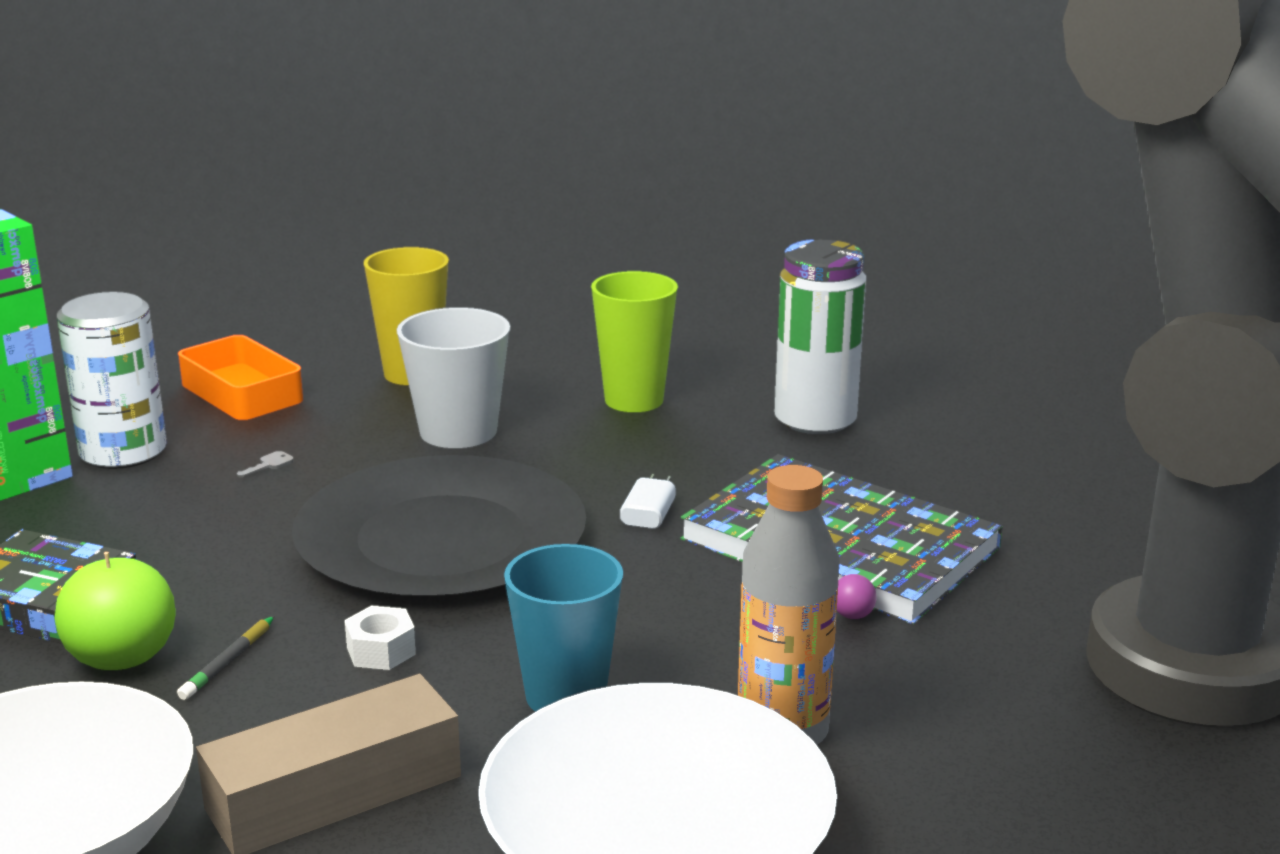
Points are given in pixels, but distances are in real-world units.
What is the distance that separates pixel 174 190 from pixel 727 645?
1.13 m

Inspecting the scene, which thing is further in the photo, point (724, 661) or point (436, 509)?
point (436, 509)

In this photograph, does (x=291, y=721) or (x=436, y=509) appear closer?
(x=291, y=721)

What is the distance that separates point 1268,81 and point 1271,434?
18.6 cm

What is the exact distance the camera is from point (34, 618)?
3.363 feet

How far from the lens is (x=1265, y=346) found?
33.62 inches

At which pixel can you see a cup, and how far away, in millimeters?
(634,337), 1309 millimeters

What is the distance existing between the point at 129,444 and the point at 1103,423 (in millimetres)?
770

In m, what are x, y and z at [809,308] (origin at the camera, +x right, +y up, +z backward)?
(0.131, 0.091, -1.259)

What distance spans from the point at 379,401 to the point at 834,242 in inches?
15.67

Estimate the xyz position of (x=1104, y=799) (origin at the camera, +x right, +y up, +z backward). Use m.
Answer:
(0.253, -0.203, -0.891)

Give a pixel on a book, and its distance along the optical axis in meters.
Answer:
(864, 534), 1.122 meters

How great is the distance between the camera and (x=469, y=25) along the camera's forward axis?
9.036 ft

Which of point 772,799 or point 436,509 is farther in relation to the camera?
point 436,509

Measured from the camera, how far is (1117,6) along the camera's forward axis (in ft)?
2.77

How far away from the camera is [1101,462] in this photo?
4.150 ft

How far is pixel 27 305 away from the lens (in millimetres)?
1166

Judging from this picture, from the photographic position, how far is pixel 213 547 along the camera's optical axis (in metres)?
1.14

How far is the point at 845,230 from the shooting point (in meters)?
1.77
